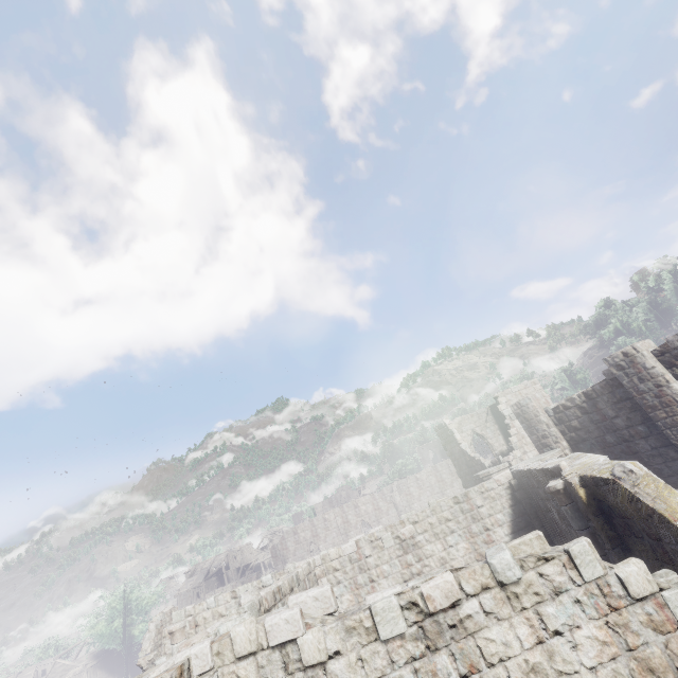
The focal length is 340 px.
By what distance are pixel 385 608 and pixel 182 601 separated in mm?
69600

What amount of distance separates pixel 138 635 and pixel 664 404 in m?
75.2

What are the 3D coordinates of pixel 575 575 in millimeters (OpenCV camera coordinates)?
(3615, 3615, 5176)

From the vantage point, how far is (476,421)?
28.3 m

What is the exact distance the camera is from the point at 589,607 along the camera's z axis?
16.4ft

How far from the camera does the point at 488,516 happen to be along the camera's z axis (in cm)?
1369

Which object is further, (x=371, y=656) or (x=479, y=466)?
(x=479, y=466)

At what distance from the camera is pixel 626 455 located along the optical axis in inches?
529

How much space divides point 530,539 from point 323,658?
3.83 m

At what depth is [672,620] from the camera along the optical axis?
4.79 meters

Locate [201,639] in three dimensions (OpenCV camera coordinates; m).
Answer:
(-2.38, 5.20, 5.87)

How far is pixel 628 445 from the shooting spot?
13.3 metres

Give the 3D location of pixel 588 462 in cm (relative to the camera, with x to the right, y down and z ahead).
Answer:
(701, 347, 953)

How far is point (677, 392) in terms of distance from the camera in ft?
38.0

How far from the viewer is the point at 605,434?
14.0 meters

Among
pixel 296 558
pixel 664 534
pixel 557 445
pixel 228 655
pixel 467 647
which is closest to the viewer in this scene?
pixel 467 647

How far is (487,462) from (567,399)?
31.8 ft

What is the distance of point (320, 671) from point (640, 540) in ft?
25.8

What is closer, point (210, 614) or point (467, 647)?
point (467, 647)

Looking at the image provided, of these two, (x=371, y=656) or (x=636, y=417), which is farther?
(x=636, y=417)

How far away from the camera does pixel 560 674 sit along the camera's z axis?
15.5 ft

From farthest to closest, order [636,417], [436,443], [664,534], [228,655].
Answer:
[436,443], [636,417], [664,534], [228,655]

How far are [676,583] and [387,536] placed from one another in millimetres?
10456
